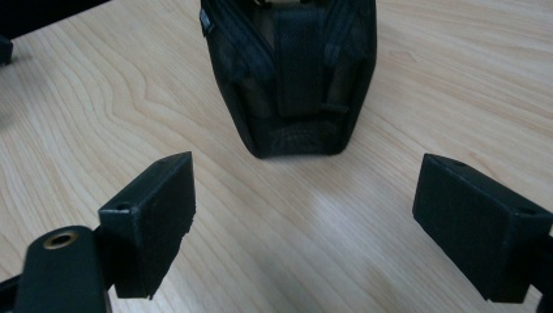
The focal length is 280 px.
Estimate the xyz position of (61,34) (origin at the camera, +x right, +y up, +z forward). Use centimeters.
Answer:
(-22.0, 12.5, 28.9)

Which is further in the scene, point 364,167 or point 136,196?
point 364,167

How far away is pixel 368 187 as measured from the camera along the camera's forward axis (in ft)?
0.493

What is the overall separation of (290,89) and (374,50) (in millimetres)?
47

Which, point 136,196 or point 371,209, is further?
point 371,209

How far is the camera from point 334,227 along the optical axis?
13.8 cm

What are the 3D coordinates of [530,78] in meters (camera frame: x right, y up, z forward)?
(0.170, 0.052, 0.189)

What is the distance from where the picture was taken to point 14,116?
0.214 m

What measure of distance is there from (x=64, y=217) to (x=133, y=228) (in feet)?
0.421

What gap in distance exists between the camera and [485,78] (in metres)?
0.193

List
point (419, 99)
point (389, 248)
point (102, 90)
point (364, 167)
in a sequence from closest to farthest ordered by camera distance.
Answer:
point (389, 248), point (364, 167), point (419, 99), point (102, 90)

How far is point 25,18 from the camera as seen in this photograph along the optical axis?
1.043 ft

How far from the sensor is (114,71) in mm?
239

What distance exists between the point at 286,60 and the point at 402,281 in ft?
0.344

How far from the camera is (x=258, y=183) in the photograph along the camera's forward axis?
0.518 ft

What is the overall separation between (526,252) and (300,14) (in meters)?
0.093

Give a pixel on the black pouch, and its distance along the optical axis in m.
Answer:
(291,78), 0.118 m

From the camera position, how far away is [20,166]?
0.597 ft
